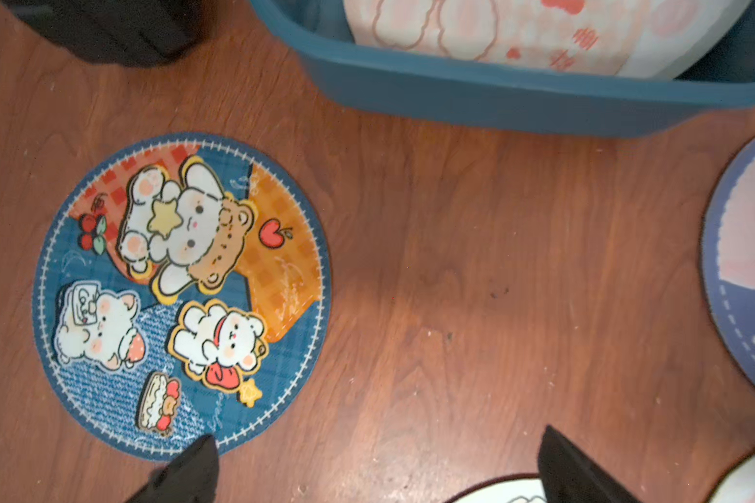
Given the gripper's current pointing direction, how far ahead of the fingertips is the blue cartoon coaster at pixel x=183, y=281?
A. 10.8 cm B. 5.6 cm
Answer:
A. 10.8 cm
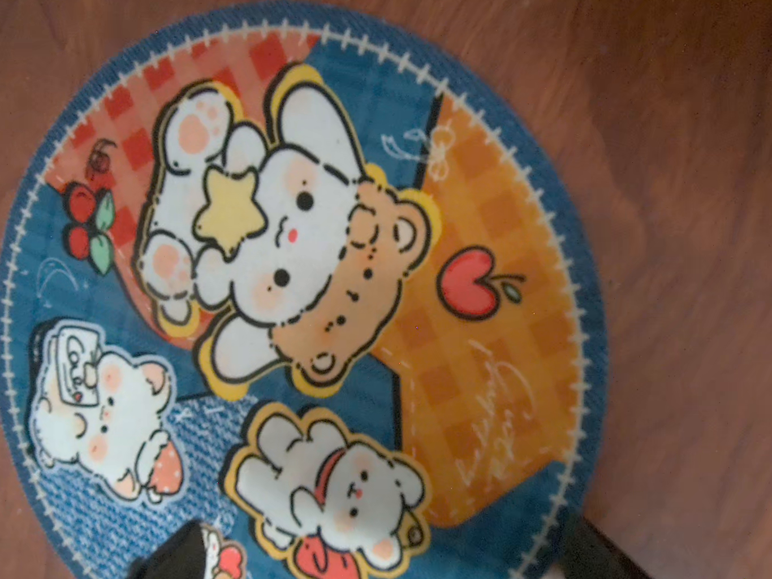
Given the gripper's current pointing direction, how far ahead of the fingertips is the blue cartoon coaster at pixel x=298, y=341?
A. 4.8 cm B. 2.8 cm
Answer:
B. 2.8 cm
